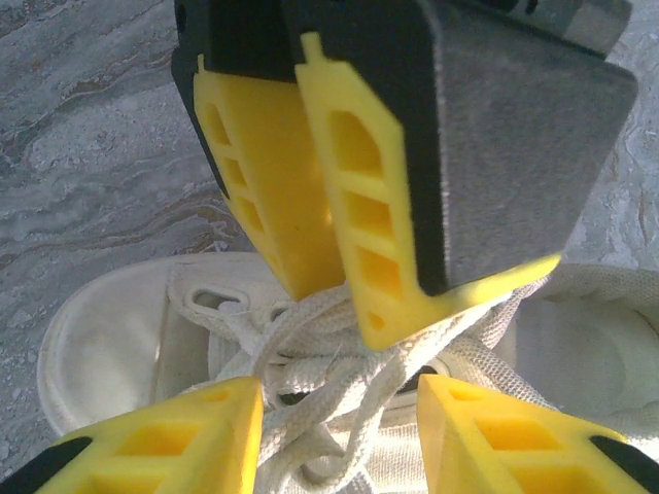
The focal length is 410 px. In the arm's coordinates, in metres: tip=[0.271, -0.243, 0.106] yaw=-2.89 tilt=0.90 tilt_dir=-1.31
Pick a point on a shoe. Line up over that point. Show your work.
Shoe: at (157, 329)
Where the gripper would land: (340, 403)
Error right in the picture ≈ -0.065 m
Error up in the picture ≈ 0.026 m
Picture right, in the arm's axes = (cos(yaw), sin(yaw)) = (cos(-2.89), sin(-2.89)) = (-0.969, -0.249)
Picture up, in the arm's axes = (-sin(yaw), cos(yaw)) = (0.249, -0.969)
Move = error right * picture right + error up * picture up = -0.065 * (-0.969, -0.249) + 0.026 * (0.249, -0.969) = (0.069, -0.009) m
Target = tip + move = (0.271, -0.243) + (0.069, -0.009) = (0.340, -0.252) m
Distance to move = sqrt(0.069^2 + (-0.009)^2) = 0.070 m
Lined up already (within 0.02 m)? 0.070 >= 0.02, so no
